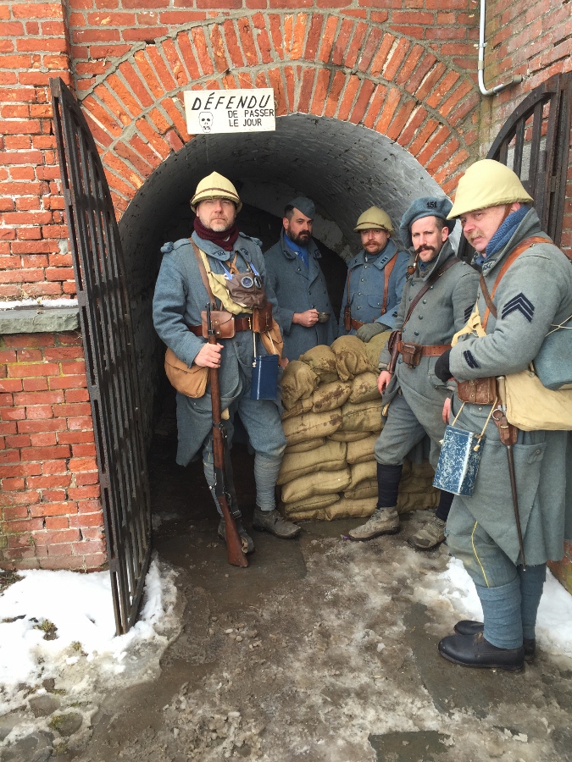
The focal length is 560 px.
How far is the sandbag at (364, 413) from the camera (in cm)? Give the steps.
Edges: (341, 415), (381, 415)
Actual size ~ 28.3 cm
Apparent size = 381 - 341 = 40 px
Depth = focal length * actual size / apparent size = 560 * 28.3 / 40 = 396.2 cm
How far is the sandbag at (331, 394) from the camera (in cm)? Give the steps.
Edges: (312, 400), (351, 391)
Actual size ~ 28.0 cm
Apparent size = sqrt((351 - 312)**2 + (400 - 391)**2) = 40 px
Depth = focal length * actual size / apparent size = 560 * 28.0 / 40 = 392.0 cm
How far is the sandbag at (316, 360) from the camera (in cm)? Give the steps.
Edges: (299, 359), (335, 359)
Actual size ~ 25.4 cm
Apparent size = 335 - 299 = 36 px
Depth = focal length * actual size / apparent size = 560 * 25.4 / 36 = 395.1 cm
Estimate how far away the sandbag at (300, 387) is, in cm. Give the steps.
Edges: (291, 361), (290, 408)
Actual size ~ 32.4 cm
Apparent size = sqrt((291 - 290)**2 + (408 - 361)**2) = 47 px
Depth = focal length * actual size / apparent size = 560 * 32.4 / 47 = 386.0 cm
